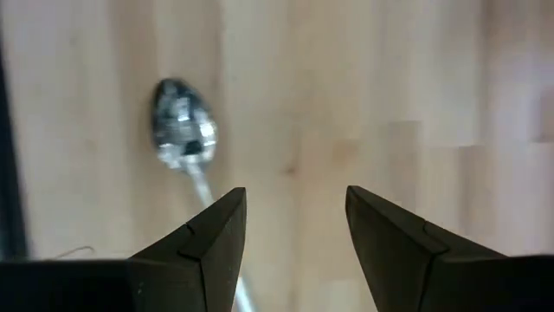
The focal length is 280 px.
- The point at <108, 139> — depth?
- 19.2 centimetres
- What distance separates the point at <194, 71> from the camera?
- 19.0 centimetres
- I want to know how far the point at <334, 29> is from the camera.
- 19.1 centimetres
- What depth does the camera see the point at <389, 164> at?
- 20.3 centimetres
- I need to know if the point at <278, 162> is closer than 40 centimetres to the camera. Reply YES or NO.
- YES
